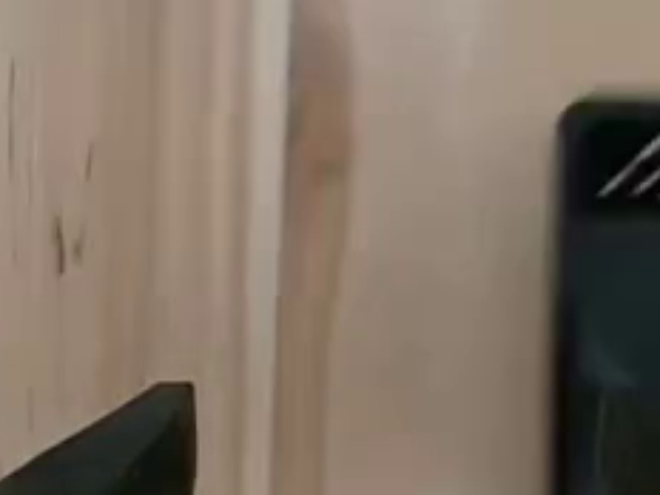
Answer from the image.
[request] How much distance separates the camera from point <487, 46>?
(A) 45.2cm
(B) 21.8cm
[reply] B
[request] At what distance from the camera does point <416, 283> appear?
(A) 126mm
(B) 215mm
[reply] B
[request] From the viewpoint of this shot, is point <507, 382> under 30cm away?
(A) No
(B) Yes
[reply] B
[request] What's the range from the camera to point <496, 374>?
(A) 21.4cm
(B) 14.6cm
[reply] A
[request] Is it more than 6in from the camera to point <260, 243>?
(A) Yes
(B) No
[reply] A
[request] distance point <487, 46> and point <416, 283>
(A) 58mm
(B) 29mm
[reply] A
